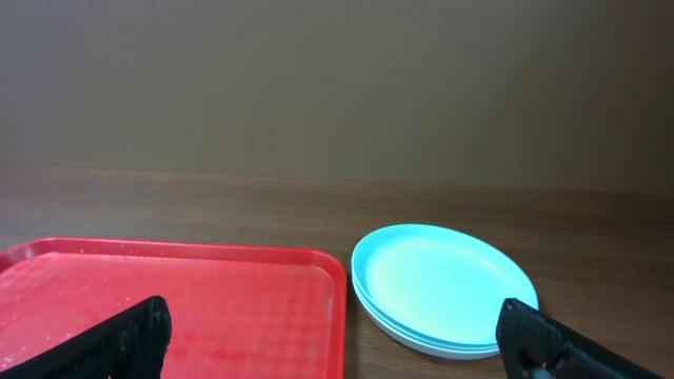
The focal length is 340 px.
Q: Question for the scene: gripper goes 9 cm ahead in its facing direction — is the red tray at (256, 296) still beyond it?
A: Yes
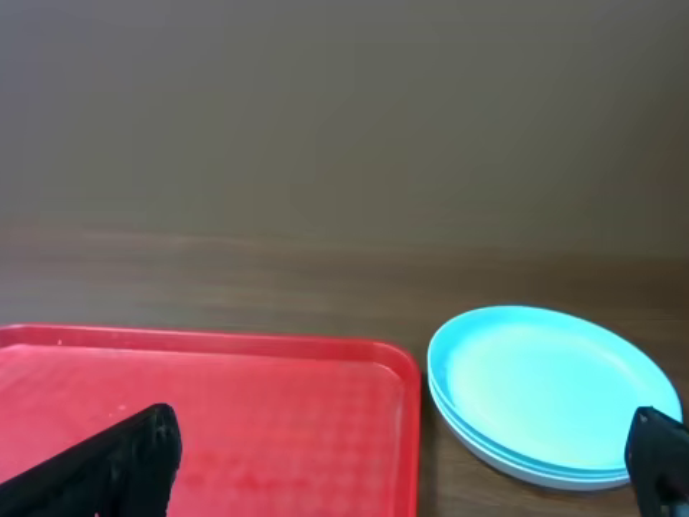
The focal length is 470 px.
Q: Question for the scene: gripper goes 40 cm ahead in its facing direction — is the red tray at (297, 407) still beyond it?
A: No
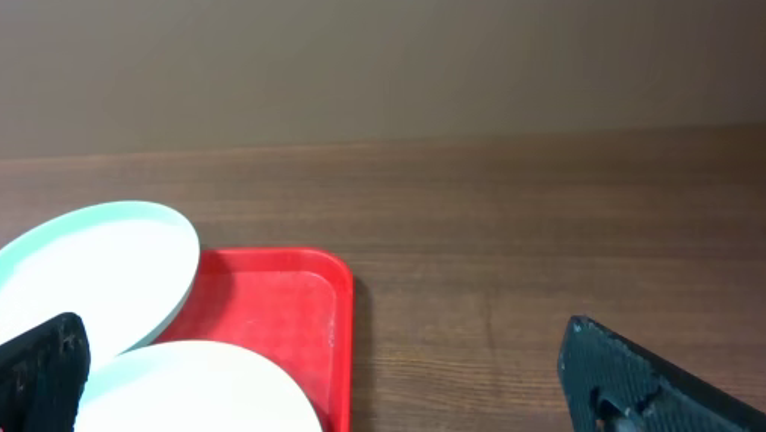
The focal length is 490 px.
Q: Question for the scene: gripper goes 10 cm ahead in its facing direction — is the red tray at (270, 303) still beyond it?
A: Yes
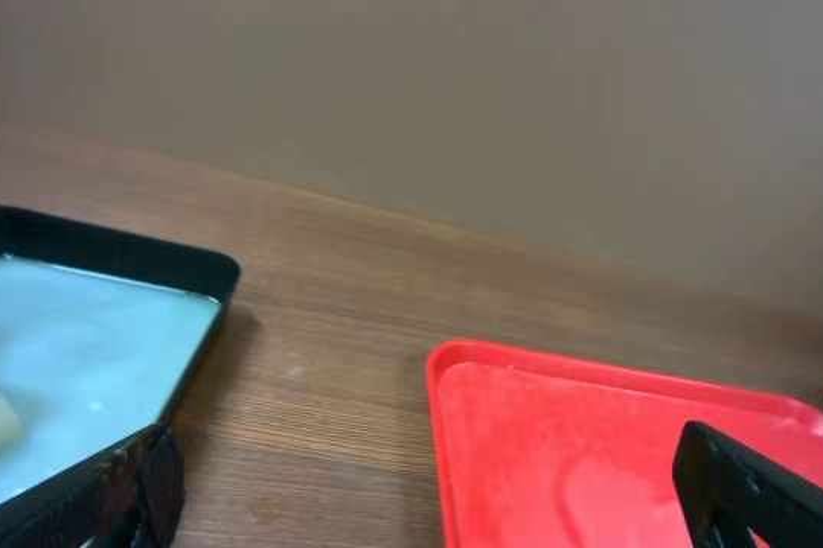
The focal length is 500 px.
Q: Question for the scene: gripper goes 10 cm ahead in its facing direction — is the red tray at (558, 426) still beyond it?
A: Yes
